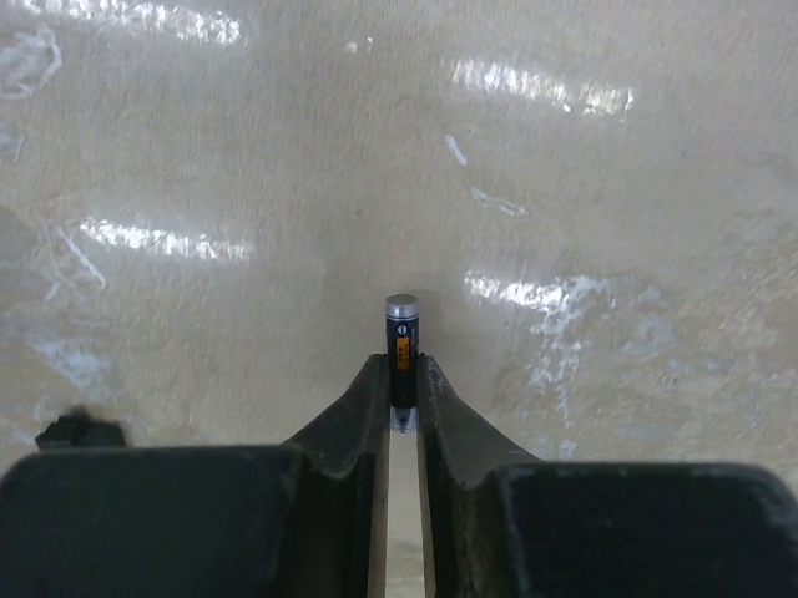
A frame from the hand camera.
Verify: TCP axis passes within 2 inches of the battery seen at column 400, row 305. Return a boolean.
True
